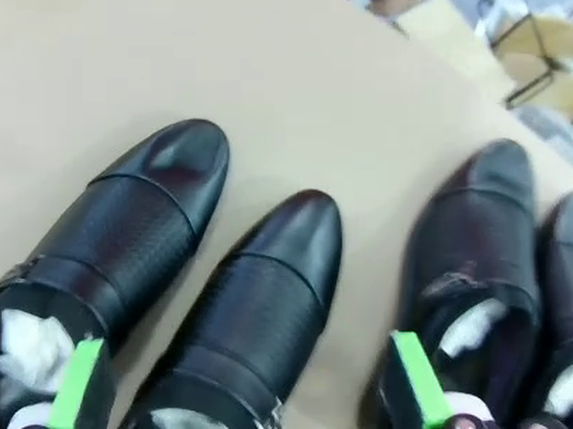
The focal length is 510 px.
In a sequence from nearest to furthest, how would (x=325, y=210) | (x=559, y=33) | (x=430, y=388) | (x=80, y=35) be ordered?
(x=430, y=388) → (x=325, y=210) → (x=80, y=35) → (x=559, y=33)

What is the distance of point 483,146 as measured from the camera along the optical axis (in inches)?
16.79

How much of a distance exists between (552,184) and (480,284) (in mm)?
196

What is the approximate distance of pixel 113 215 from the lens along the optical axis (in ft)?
0.957

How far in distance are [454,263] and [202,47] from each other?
0.250m

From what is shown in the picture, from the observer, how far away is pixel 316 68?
0.405 m

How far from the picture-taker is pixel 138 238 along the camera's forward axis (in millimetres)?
290

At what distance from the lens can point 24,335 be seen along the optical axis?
0.826ft

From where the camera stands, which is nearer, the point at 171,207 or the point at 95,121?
the point at 171,207

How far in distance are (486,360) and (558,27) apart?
130.1 cm

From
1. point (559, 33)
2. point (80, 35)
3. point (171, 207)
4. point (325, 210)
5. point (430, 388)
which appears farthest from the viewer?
point (559, 33)

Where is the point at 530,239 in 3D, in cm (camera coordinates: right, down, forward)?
(18.5, 2.0, 35.7)

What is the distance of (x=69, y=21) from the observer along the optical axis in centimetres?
36.6

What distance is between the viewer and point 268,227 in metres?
0.333

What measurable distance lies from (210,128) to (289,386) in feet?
0.578

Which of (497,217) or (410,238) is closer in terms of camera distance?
(497,217)

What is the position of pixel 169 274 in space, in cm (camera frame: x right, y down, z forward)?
(-7.1, 3.7, 30.6)

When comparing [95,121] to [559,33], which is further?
[559,33]

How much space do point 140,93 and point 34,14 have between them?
0.120m

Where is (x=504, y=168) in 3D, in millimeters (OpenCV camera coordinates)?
(178, -37, 390)

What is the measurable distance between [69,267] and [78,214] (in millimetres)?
46

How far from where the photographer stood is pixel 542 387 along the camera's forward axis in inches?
11.92

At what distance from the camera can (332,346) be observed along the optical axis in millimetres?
360
